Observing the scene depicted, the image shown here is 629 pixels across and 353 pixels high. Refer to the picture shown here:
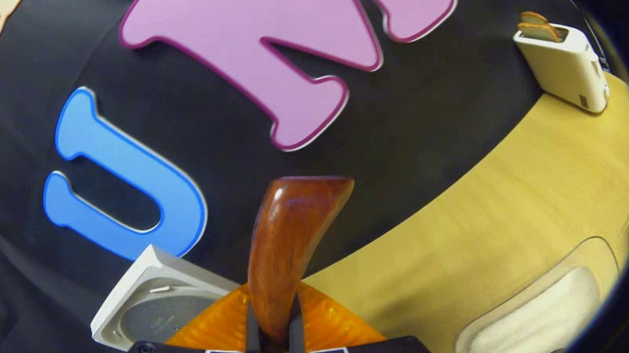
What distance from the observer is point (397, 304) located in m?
0.396

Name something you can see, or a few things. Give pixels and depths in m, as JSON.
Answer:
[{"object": "glossy reddish-brown wooden spoon", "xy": [291, 239], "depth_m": 0.084}]

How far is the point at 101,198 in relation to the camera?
0.288 metres

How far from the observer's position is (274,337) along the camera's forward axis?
8.9 centimetres

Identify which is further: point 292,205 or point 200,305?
point 200,305

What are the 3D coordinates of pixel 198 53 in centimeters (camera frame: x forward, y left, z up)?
(21.6, 11.7, 15.1)

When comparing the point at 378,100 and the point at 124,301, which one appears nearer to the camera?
the point at 124,301

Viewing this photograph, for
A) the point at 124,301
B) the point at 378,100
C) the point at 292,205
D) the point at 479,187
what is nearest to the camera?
the point at 292,205

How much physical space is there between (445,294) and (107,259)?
601 mm

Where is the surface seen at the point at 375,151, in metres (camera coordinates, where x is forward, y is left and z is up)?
(0.360, -0.091, 0.042)

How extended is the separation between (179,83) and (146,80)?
0.042 m

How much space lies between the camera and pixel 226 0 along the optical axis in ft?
0.615

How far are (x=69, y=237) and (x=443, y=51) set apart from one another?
0.713 m

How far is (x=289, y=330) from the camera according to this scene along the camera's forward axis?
9.1cm

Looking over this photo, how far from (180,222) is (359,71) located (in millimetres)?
349

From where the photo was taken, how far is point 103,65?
191 mm

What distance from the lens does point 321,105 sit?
11.33 inches

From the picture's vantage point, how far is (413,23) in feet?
0.802
